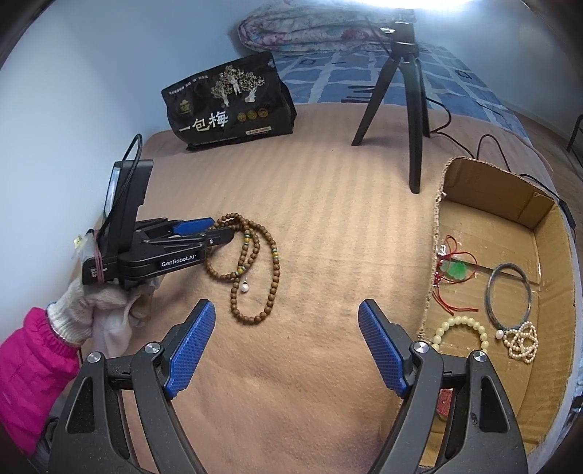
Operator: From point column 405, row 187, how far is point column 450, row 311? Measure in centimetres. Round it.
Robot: about 16cm
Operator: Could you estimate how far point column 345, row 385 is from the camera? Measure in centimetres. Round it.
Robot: about 16cm
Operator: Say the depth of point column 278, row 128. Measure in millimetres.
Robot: about 351mm
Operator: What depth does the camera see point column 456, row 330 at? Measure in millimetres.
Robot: about 145mm
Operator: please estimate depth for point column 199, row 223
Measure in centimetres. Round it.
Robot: about 28cm
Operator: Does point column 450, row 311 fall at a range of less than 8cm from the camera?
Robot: no
